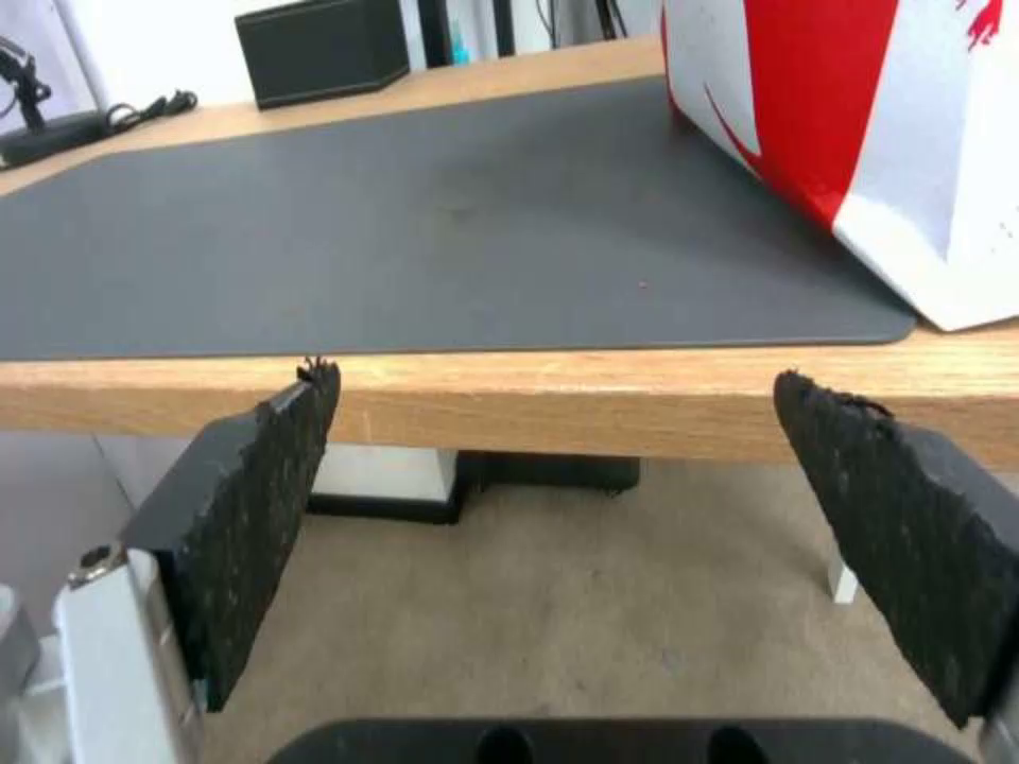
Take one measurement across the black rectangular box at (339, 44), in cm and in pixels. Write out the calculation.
Actual size: about 22.6 cm
Edge pixels: (246, 61), (403, 34)
Apparent size = sqrt((403 - 246)^2 + (61 - 34)^2) = 159 px
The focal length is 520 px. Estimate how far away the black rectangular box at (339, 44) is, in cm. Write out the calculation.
Depth = focal length * actual size / apparent size = 520 * 22.6 / 159 = 73.9 cm
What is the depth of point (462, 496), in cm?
128.3
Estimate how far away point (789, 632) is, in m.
0.954
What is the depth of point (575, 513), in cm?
121.4
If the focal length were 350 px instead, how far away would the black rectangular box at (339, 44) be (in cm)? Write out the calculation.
Depth = focal length * actual size / apparent size = 350 * 22.6 / 159 = 49.7 cm
